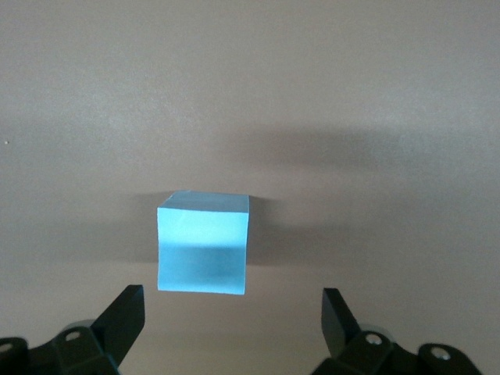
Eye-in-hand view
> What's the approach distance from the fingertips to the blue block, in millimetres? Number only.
33
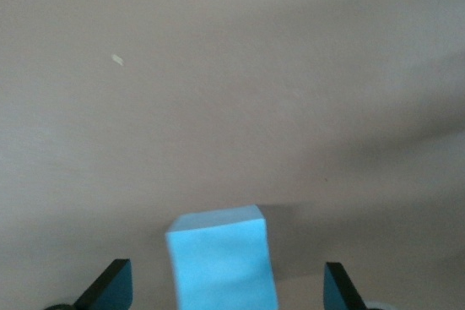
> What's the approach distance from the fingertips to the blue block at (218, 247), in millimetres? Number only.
19
